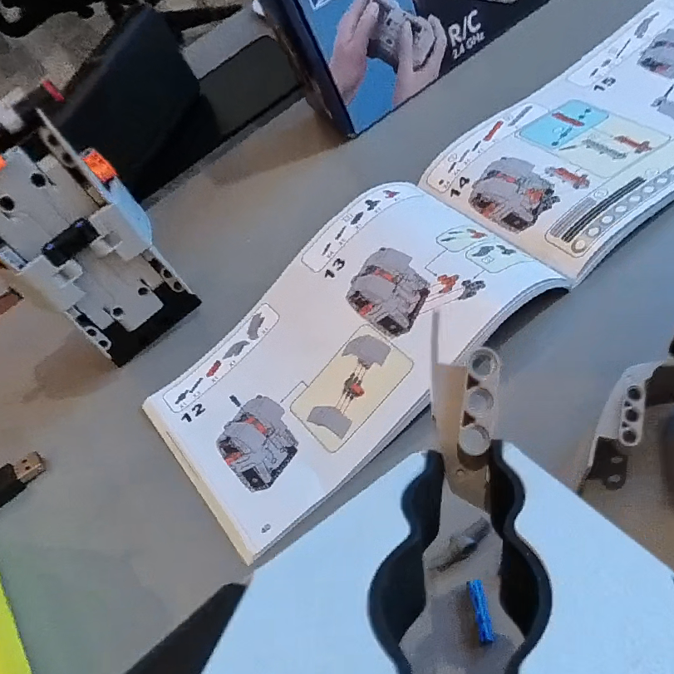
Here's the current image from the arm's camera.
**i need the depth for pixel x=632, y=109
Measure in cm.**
35.4

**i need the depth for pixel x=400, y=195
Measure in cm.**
36.4

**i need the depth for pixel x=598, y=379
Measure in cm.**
25.5

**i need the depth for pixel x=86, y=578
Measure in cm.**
30.4

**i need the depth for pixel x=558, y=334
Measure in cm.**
28.0

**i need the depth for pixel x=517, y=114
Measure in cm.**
38.6

